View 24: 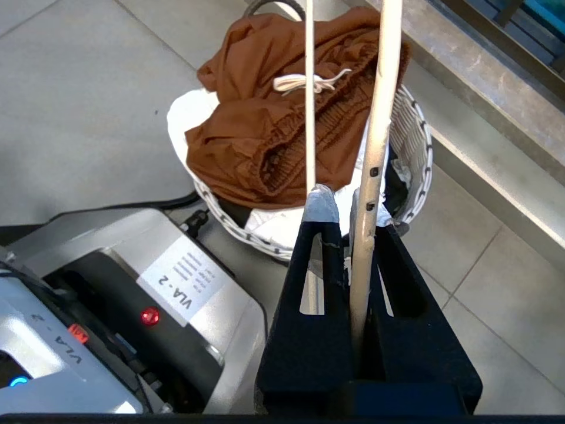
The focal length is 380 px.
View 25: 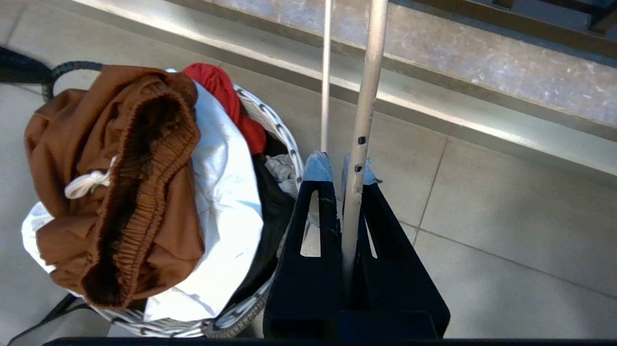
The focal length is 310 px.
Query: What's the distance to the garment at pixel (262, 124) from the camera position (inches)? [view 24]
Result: 18.9 in
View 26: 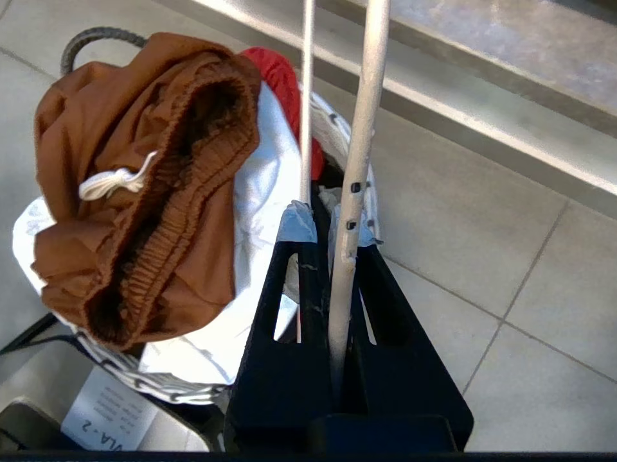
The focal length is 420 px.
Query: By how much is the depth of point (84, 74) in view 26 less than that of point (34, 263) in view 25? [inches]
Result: 14.4 in
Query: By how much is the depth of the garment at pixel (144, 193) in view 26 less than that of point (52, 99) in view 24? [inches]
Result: 24.8 in
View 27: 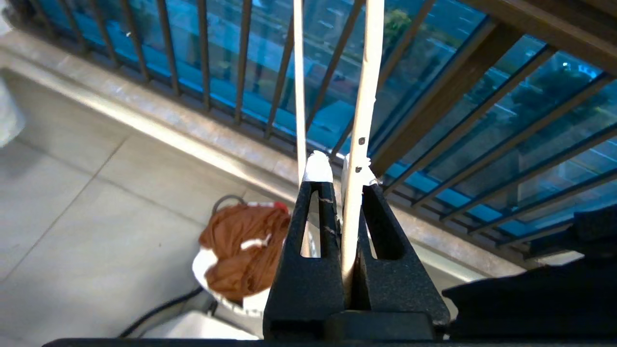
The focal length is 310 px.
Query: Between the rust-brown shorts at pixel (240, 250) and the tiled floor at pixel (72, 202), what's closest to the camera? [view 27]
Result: the rust-brown shorts
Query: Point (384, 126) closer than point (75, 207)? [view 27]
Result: yep
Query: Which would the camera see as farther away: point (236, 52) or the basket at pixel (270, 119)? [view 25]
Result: point (236, 52)
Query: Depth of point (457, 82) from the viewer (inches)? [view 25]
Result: 19.2 in
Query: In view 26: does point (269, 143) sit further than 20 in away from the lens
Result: nope
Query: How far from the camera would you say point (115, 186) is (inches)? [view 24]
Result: 34.4 in
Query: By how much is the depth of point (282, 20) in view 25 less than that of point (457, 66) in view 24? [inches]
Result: 6.9 in
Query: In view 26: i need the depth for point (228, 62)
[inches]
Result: 11.8 in
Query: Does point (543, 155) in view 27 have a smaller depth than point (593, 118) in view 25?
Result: nope
